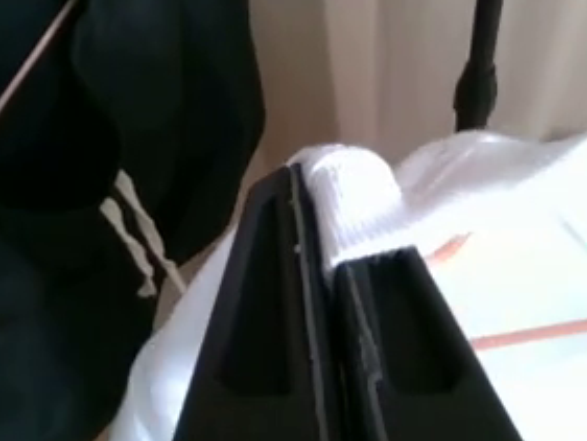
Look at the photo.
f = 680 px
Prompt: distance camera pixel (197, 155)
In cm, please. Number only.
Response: 56.5

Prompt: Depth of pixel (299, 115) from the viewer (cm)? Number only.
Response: 94.5

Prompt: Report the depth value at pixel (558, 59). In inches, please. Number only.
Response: 43.8

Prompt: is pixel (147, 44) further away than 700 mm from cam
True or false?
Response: False.

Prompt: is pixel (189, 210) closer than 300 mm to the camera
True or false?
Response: False.

